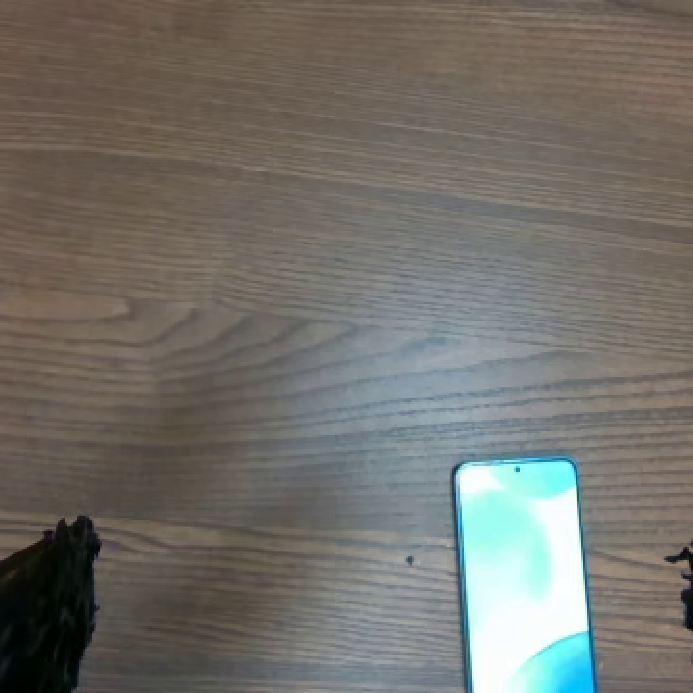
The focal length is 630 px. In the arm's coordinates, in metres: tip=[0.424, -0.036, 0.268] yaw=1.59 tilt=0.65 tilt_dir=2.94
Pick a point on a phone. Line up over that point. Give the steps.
Phone: pixel (518, 493)
Where the gripper would land: (317, 489)
Gap right in the picture ≈ 0.118 m
Gap up in the picture ≈ -0.002 m
Picture right, in the arm's axes = (cos(yaw), sin(yaw)) = (cos(1.59), sin(1.59)) = (-0.019, 1.000)
Picture up, in the arm's axes = (-sin(yaw), cos(yaw)) = (-1.000, -0.019)
Move = gap right · picture right + gap up · picture up = 0.118 · (-0.019, 1.000) + (-0.002) · (-1.000, -0.019) = (0.000, 0.118) m
Goal = tip + move = (0.424, -0.036) + (0.000, 0.118) = (0.424, 0.082) m
Distance to move = √(0.000² + 0.118²) = 0.118 m
Lined up already (within 0.02 m)? 0.118 ≥ 0.02, so no
